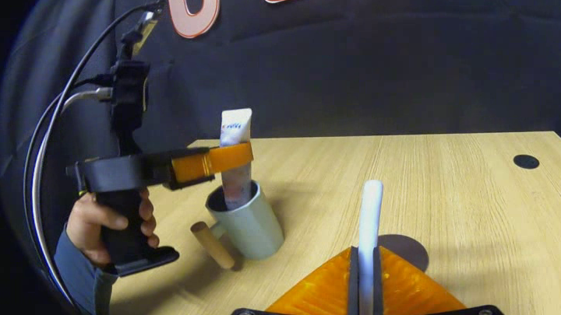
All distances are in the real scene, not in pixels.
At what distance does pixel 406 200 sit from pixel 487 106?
0.30 m

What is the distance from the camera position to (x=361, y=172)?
16.83 inches

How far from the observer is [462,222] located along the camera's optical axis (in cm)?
24.7

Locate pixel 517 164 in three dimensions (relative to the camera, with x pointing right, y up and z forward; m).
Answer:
(0.397, -0.022, 0.283)

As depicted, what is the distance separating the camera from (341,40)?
0.45 metres

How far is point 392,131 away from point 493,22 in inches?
14.00

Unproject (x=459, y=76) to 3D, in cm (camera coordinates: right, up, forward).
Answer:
(33.4, 18.1, 36.5)

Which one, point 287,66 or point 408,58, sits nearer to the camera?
point 408,58

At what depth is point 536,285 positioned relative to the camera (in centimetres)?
11.6

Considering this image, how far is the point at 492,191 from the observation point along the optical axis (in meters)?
0.27

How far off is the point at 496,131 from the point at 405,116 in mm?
220

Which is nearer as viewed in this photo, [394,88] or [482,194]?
[482,194]

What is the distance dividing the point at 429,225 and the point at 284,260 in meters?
0.19

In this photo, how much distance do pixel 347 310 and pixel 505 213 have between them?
0.30 meters

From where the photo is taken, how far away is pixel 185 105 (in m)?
0.79

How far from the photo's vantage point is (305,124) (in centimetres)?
63.3

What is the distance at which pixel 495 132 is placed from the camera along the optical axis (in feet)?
1.28

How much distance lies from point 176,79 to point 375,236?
801mm

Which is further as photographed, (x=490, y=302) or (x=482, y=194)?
(x=482, y=194)

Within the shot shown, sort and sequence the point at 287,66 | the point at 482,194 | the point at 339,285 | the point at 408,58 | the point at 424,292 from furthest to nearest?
the point at 287,66
the point at 408,58
the point at 482,194
the point at 339,285
the point at 424,292

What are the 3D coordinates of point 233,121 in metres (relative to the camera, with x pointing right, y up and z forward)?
(-0.053, 0.042, 0.267)

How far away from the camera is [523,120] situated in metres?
0.33

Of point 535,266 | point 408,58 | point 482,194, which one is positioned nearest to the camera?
point 535,266
